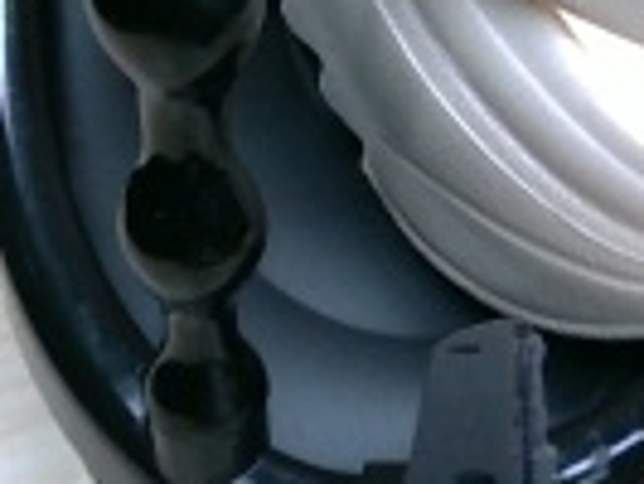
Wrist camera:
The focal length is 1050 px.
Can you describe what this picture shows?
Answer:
It is a blurry close-up of a dark, rounded shape with a row of linked hollow pieces on the left, a pale curved object at the upper right and a grey tapered piece at the bottom.
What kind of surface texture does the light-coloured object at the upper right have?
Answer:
It has curved ridges running along it.
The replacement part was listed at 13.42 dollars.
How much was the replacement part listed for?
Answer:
It was listed at 13.42 dollars.
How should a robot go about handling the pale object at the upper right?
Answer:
It should grip it gently by its outer edge, since it isn't clear what it is made of.
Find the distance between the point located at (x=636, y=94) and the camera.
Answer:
about 0.136 m
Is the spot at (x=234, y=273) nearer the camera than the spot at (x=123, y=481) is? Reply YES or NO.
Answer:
YES
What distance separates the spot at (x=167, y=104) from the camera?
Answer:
about 0.110 m
